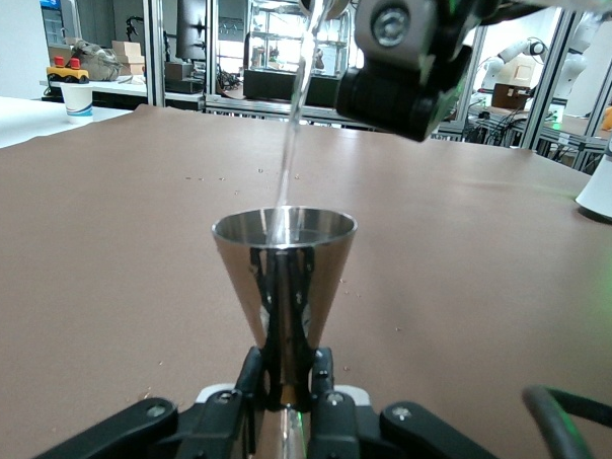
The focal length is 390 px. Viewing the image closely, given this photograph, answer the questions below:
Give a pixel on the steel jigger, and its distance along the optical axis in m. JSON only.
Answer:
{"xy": [283, 292], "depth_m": 0.112}

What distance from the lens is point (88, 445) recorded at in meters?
0.096

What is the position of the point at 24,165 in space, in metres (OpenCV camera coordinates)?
(-0.402, -0.091, 0.567)

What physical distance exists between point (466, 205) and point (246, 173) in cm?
35.2

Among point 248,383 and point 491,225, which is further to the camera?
point 491,225

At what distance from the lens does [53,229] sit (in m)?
0.387

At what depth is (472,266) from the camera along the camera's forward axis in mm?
402

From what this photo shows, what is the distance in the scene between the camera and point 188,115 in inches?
45.70

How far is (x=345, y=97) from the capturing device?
0.535ft

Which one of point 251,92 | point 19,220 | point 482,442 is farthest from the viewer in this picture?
point 251,92

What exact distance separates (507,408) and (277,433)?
0.153 meters

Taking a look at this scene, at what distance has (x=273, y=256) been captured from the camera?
0.108m

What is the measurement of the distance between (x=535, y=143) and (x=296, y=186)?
996 millimetres

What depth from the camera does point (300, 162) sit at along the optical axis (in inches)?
29.61

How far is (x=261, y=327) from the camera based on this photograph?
0.401 feet

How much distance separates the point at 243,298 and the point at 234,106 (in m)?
1.708

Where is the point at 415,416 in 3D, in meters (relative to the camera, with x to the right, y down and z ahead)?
(0.030, 0.052, 0.107)

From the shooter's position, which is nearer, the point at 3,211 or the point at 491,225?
the point at 3,211
